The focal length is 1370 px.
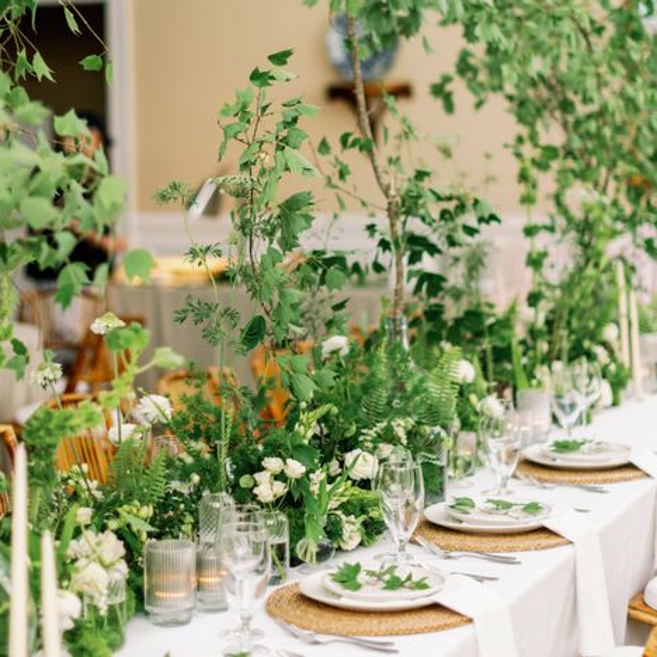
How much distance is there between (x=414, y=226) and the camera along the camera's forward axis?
671 centimetres

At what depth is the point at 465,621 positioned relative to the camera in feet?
6.29

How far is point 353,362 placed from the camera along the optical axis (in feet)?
8.75

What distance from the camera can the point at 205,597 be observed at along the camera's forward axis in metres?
1.95

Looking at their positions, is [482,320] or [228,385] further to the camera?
[482,320]

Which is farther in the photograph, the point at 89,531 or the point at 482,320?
the point at 482,320

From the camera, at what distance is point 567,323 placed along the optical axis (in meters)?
3.85

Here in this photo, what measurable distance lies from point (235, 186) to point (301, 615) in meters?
0.71

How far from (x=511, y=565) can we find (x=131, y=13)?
24.8 ft

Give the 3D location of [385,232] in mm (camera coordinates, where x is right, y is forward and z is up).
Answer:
(134, 3215, 226)

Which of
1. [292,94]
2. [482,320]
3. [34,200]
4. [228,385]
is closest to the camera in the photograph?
[34,200]

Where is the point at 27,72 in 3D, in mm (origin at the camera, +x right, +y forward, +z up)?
(-459, 2068, 391)

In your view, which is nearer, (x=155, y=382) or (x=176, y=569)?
(x=176, y=569)

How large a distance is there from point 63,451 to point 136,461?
44.8 inches

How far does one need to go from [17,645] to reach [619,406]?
261cm

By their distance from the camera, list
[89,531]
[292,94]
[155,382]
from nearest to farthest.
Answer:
[89,531] < [155,382] < [292,94]

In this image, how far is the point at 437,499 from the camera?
256cm

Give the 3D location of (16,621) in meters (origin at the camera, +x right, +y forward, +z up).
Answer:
(-0.32, 1.41, -0.30)

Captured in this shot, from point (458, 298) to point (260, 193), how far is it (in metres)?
1.20

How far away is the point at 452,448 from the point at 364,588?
87 cm

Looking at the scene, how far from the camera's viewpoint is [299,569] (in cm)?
218

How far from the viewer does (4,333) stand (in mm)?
1795

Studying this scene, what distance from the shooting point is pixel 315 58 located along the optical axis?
8.72 metres
